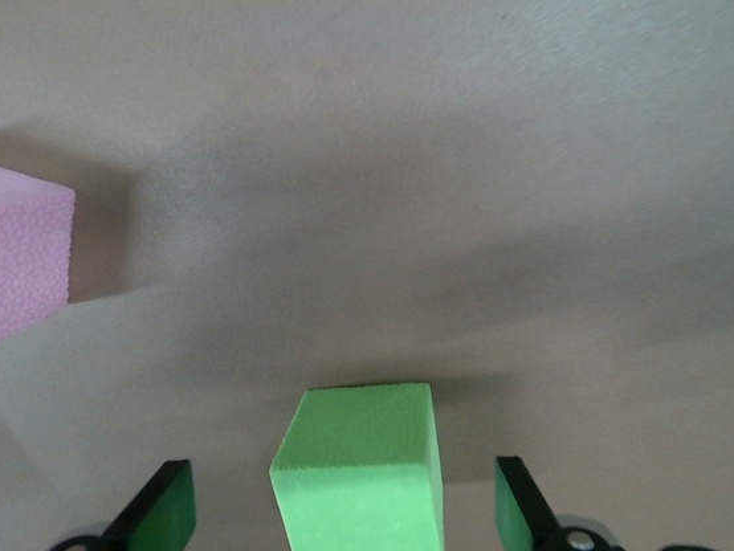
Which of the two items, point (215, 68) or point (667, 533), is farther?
point (667, 533)

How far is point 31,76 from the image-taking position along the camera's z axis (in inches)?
8.68

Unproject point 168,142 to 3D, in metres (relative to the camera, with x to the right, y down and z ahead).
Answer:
(-0.085, -0.057, 0.221)

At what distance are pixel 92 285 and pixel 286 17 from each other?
0.504ft

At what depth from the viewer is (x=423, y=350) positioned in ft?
0.77

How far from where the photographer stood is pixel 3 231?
0.657ft

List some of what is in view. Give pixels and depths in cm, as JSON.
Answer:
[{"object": "pink block", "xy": [7, 256], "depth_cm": 20.5}, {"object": "green block", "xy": [365, 493], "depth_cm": 19.0}]

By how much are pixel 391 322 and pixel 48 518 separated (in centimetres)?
24.0

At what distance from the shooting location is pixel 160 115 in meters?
0.22

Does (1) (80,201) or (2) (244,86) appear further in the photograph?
(1) (80,201)

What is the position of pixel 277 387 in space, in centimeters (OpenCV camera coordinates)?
(-4.4, 5.5, 25.2)

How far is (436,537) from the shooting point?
0.19 metres

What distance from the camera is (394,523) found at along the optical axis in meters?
0.19

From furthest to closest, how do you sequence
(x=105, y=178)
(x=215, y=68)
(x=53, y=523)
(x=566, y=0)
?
(x=53, y=523)
(x=105, y=178)
(x=215, y=68)
(x=566, y=0)

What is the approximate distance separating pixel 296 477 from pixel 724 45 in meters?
0.22

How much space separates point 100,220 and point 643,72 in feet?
0.78

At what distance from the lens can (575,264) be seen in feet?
0.70

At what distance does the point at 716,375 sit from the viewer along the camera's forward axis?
220 mm
